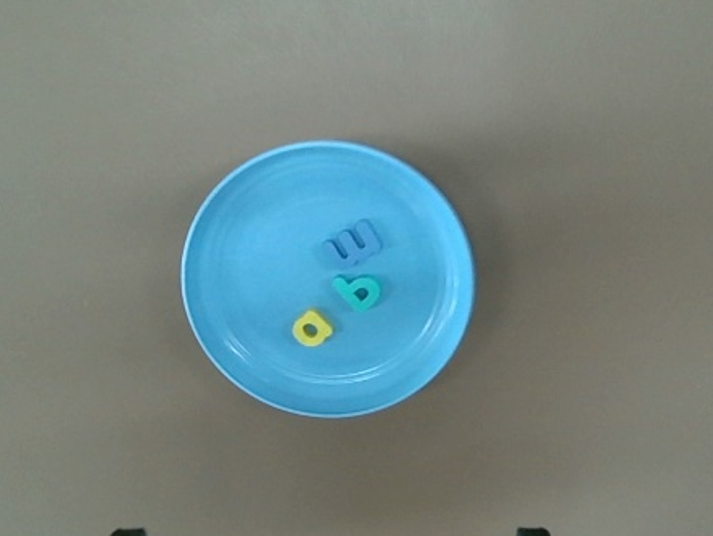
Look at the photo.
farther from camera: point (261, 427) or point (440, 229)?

Point (261, 427)

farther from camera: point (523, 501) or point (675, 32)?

Point (523, 501)

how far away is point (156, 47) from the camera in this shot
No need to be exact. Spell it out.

Four hundred two millimetres

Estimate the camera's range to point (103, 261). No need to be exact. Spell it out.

Four hundred forty-four millimetres

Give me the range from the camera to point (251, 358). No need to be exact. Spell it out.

Four hundred fifty millimetres

